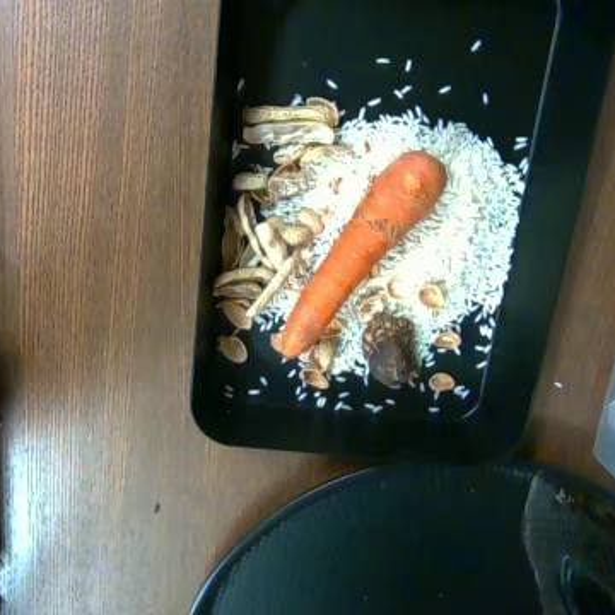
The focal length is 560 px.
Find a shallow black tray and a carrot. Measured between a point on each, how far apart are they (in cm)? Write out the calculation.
Shallow black tray: pixel (212, 325), depth ≈ 33.2 cm
Carrot: pixel (363, 248), depth ≈ 29.4 cm
Gap in the image plane ≈ 9.3 cm
Depth gap = 33.2 - 29.4 = 3.8 cm
Total distance = √(gap in the image plane² + depth gap²) = √(9.3² + 3.8²) = 10.0 cm
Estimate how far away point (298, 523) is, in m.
0.362
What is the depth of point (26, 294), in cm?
32.9
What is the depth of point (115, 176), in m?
0.314
